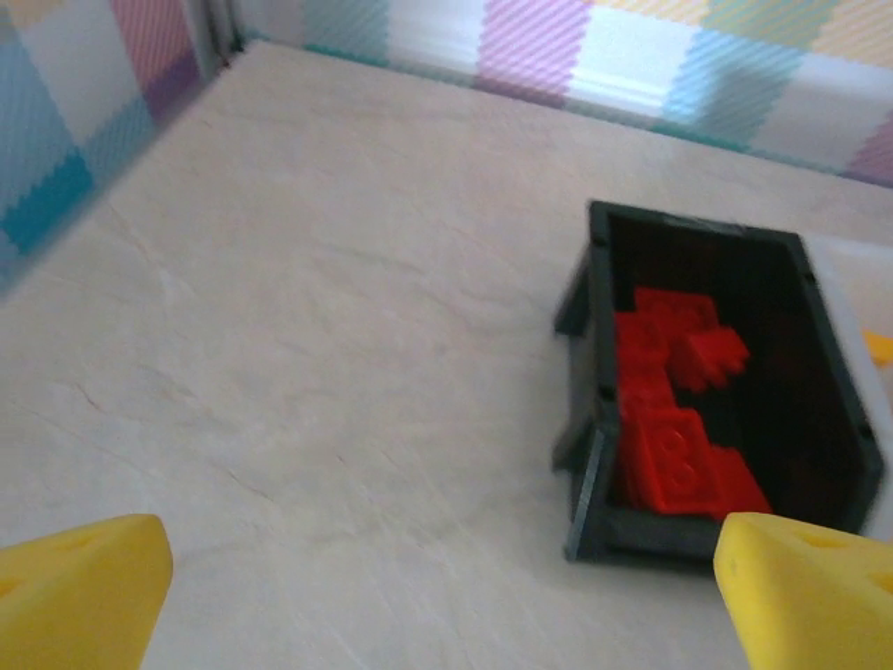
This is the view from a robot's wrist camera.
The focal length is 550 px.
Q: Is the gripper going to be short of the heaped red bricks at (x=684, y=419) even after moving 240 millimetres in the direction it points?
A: no
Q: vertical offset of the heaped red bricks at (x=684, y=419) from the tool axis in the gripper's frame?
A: down 78 millimetres
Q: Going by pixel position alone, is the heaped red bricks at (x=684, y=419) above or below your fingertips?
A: above
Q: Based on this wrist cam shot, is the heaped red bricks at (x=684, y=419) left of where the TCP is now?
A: no
